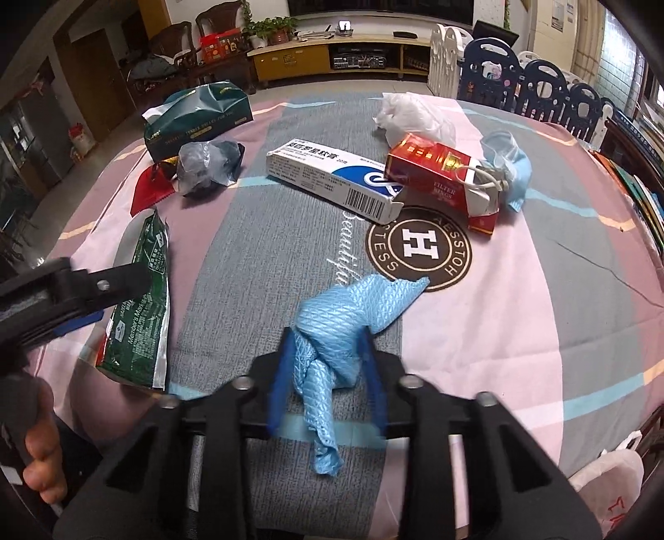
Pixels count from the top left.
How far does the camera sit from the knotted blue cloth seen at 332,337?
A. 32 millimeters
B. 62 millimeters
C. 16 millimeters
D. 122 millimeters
D

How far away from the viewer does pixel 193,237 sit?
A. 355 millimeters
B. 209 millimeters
B

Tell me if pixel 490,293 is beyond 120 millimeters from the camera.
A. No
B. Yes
B

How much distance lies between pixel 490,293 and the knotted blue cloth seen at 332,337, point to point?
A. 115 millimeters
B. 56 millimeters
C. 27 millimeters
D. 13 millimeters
A

